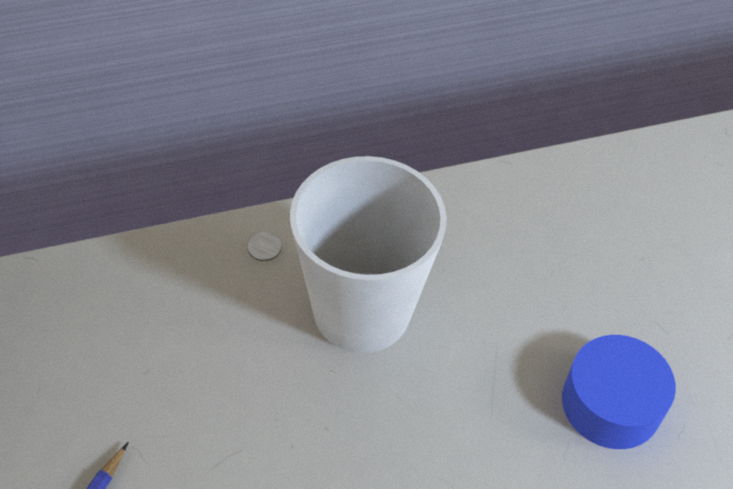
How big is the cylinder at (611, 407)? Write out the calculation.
Actual size ≈ 5.8 cm
Endpoints: (596, 444), (640, 341)
Size in pixels = sqrt((640 - 596)^2 + (444 - 341)^2) = 112 px
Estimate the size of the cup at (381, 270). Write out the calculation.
Actual size ≈ 10.2 cm
Endpoints: (352, 157), (399, 338)
Size in pixels = sqrt((399 - 352)^2 + (338 - 157)^2) = 187 px
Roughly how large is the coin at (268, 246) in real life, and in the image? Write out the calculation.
Actual size ≈ 1.9 cm
Endpoints: (247, 246), (281, 246)
Size in pixels = 281 - 247 = 34 px
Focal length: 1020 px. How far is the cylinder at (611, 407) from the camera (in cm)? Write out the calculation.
Distance = focal length * actual size / size in pixels = 1020 * 5.8 / 112 = 52.8 cm
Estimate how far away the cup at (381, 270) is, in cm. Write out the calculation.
Distance = focal length * actual size / size in pixels = 1020 * 10.2 / 187 = 55.6 cm
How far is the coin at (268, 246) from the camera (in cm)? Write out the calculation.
Distance = focal length * actual size / size in pixels = 1020 * 1.9 / 34 = 57.0 cm
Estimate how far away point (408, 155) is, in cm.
115.9
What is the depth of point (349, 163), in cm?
52.1
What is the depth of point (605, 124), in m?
1.221
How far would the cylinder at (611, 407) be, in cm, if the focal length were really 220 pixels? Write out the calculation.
Distance = focal length * actual size / size in pixels = 220 * 5.8 / 112 = 11.4 cm
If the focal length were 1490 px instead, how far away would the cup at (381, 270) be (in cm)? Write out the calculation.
Distance = focal length * actual size / size in pixels = 1490 * 10.2 / 187 = 81.3 cm
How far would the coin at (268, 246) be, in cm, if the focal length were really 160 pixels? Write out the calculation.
Distance = focal length * actual size / size in pixels = 160 * 1.9 / 34 = 8.9 cm
